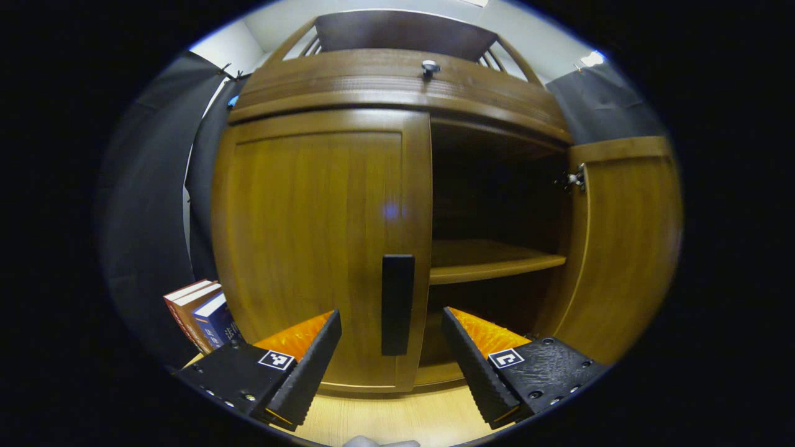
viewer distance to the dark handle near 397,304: 20 centimeters.
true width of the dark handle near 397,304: 3 centimeters.
